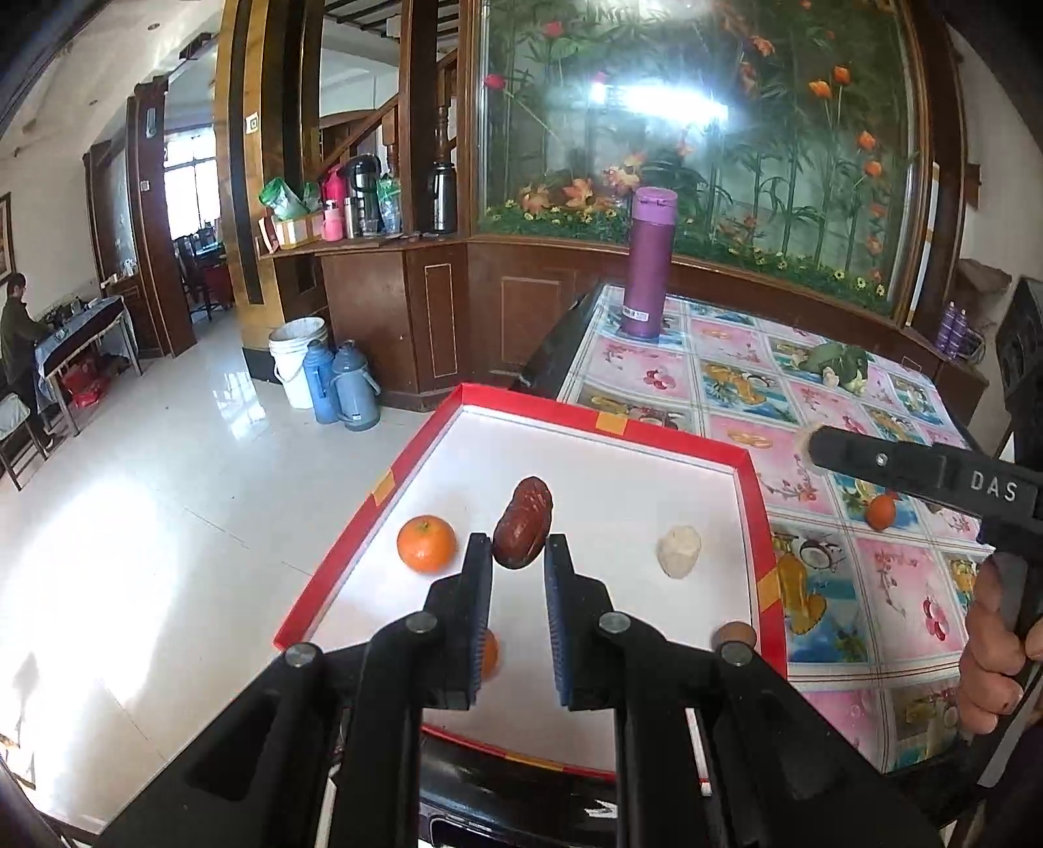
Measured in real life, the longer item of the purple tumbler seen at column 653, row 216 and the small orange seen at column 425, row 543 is the purple tumbler.
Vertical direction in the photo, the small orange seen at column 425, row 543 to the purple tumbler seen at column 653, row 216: up.
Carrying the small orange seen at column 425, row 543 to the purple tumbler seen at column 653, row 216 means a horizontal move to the right in the frame.
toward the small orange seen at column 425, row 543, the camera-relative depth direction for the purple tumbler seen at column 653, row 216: closer
